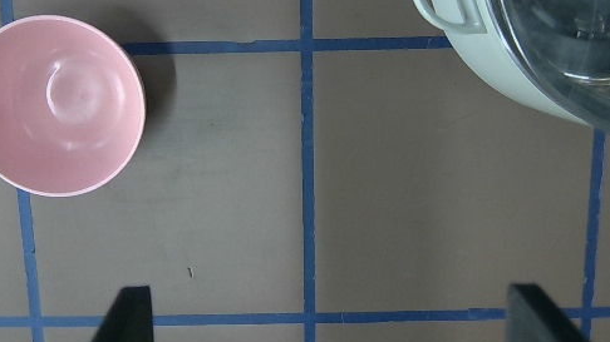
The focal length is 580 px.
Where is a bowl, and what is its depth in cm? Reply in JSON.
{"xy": [53, 92], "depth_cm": 46.9}
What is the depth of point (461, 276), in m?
0.497
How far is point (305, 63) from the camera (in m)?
0.471
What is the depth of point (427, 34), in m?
0.466
